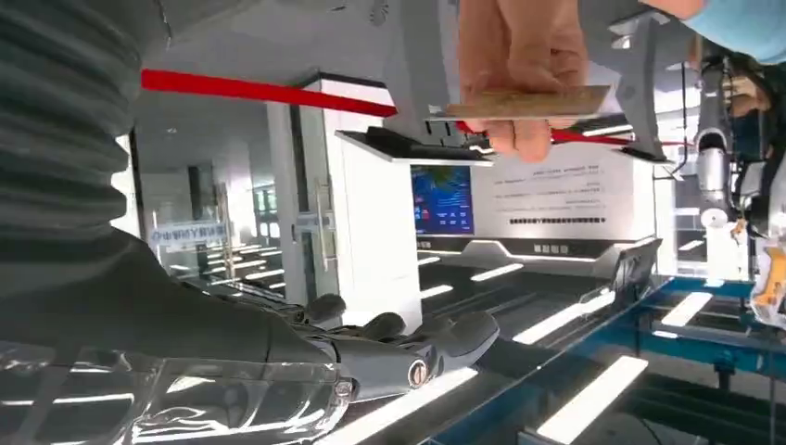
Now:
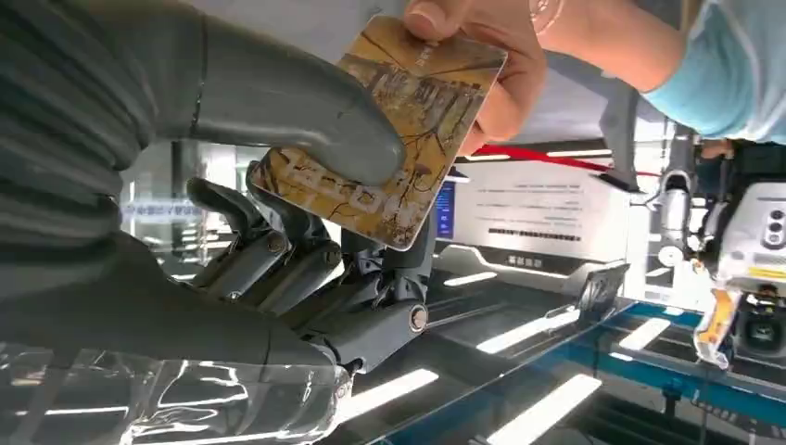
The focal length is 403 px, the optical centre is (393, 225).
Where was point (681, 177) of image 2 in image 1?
[716, 135]
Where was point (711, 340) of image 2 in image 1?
[770, 302]
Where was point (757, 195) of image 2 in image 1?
out of view
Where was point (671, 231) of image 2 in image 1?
[711, 192]
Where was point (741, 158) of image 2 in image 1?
[780, 106]
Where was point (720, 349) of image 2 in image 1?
[780, 310]
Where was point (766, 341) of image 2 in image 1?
out of view
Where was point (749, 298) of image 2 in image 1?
out of view
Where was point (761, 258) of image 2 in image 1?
out of view
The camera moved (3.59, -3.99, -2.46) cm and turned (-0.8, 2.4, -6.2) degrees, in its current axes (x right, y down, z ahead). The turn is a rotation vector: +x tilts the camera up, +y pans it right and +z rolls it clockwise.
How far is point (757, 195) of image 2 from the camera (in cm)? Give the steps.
In image 1: out of view, so can't triangulate
Depth ≈ 133.2 cm
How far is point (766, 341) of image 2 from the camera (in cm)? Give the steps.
In image 1: out of view, so can't triangulate
Depth ≈ 140.8 cm
